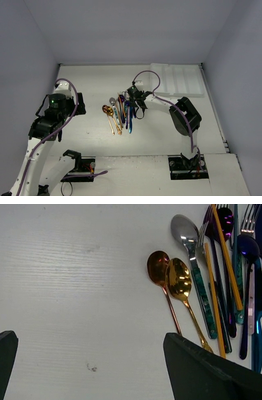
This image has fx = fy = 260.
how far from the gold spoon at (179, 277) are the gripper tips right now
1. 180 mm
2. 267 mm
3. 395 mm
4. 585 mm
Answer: 2.
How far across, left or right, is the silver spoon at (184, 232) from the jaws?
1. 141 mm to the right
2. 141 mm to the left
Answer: 1.
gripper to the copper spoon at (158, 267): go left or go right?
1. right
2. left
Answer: 1.
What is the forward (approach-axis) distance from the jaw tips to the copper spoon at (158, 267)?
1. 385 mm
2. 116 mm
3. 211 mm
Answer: 3.
